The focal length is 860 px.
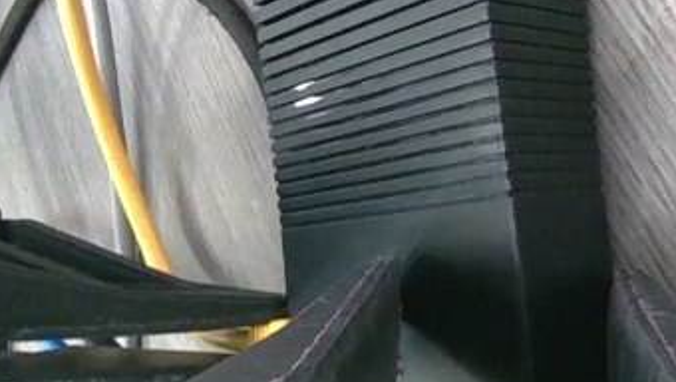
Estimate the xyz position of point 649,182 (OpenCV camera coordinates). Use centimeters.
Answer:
(5.4, -0.2, 14.3)

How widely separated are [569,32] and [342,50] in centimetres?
4.2

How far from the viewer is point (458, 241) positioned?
0.142 m

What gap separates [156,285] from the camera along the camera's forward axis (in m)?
0.228

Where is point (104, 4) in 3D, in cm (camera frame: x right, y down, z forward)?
(-7.6, -6.2, 30.8)

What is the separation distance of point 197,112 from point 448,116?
0.136m

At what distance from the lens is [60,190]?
350 mm

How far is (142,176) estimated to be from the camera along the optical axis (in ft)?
0.968

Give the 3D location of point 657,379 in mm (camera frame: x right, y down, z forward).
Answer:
(35, 21, 90)

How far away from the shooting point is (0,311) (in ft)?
0.613

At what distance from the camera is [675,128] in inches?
5.46

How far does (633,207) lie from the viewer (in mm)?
146

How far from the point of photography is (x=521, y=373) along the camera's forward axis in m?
0.133

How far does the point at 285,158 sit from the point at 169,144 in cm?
10.9

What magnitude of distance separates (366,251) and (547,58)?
48mm

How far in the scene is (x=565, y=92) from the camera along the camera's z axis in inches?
5.66
